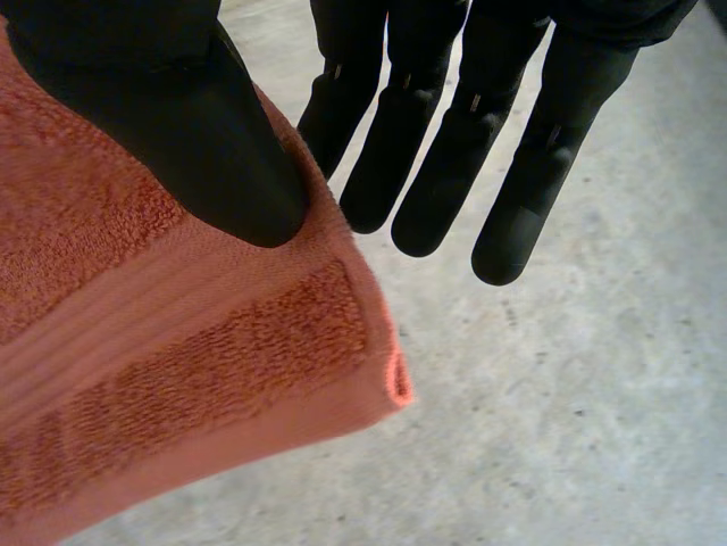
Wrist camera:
Tell me how far into the scene the point at (439, 427) sits, measured from the camera. No need to be exact.

The point at (439, 427) sits about 550 mm away.

Where along the depth axis is the point at (519, 498), counting from the camera? No need to be exact.

The camera is 545 mm from the point at (519, 498).

What is the distance between the camera and the point at (425, 263)? No need to be exact.

It's about 590 mm away.

Check whether the distance from the camera to the point at (249, 59) exceeds 700 mm.

No

